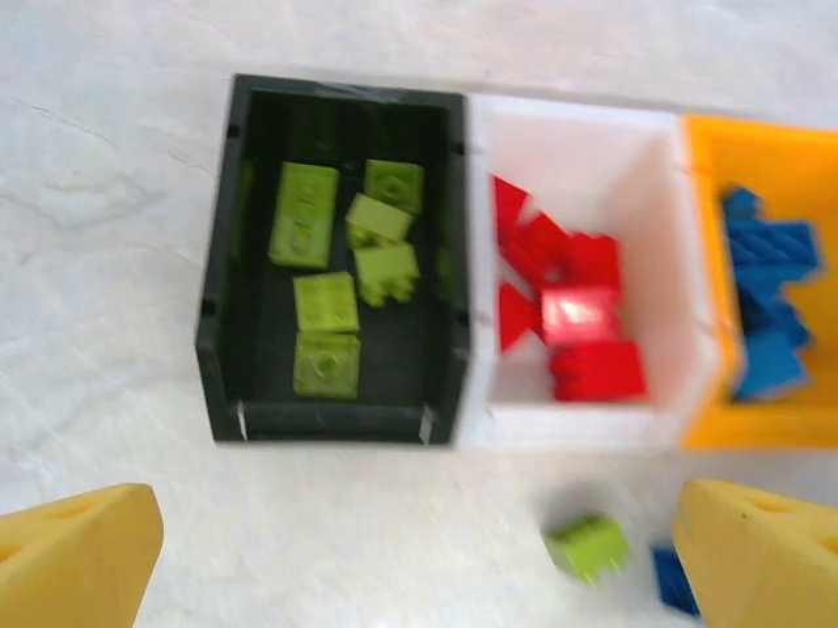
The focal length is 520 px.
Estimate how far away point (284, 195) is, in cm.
30.8
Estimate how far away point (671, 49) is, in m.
0.403
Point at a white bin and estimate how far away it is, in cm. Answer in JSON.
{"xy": [576, 425], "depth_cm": 26.6}
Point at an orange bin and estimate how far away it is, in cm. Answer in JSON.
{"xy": [786, 138], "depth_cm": 29.1}
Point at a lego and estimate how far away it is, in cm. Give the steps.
Location: (325, 301)
Edges: (296, 305), (355, 301)
Apparent size = √((355 - 296)² + (305 - 301)²) = 59 px
Actual size ≈ 3.3 cm
Distance from the camera = focal length · actual size / apparent size = 520 · 3.3 / 59 = 29.1 cm
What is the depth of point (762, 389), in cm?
28.7
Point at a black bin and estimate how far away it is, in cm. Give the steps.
Location: (334, 421)
Edges: (330, 439), (337, 83)
Apparent size = √((337 - 330)² + (439 - 83)²) = 356 px
Actual size ≈ 18.1 cm
Distance from the camera = focal length · actual size / apparent size = 520 · 18.1 / 356 = 26.4 cm
